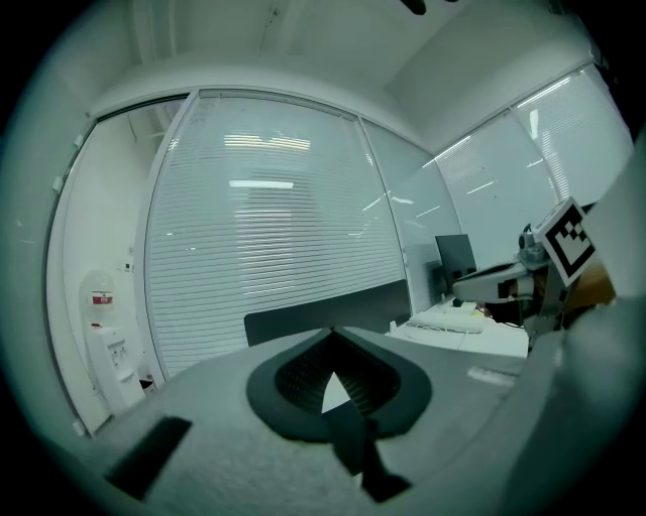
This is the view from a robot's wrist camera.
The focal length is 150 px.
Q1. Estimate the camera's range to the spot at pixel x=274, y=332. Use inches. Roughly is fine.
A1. 19 inches.

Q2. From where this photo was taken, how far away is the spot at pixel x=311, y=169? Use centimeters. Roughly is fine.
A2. 71 centimeters.

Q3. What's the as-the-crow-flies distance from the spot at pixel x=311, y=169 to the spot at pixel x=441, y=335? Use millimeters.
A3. 975 millimeters.

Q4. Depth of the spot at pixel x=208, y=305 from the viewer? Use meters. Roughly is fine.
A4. 0.43 meters.

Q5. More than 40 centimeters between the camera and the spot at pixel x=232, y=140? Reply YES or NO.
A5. YES.

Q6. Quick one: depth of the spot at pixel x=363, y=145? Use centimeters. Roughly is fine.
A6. 94 centimeters.

